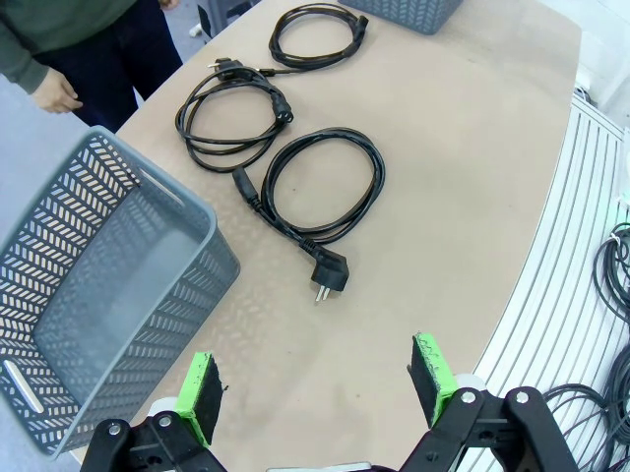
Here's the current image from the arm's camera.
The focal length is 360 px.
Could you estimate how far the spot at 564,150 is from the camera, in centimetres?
59.2 cm

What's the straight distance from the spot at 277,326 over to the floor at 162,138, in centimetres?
31.4 cm

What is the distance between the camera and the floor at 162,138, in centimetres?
47.0 cm

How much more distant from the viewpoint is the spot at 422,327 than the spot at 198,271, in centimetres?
7.2 cm

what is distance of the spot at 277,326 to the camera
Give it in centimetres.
37.7 cm

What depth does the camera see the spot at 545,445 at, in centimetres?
6.6 cm

